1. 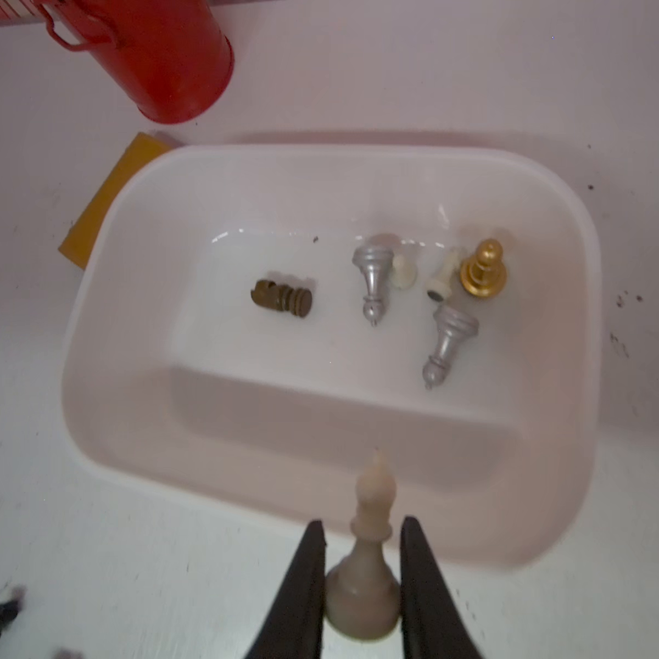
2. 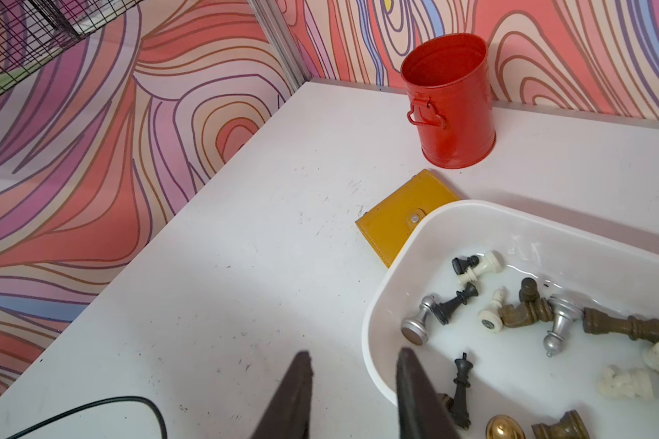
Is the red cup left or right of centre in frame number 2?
right
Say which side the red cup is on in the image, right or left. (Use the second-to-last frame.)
left
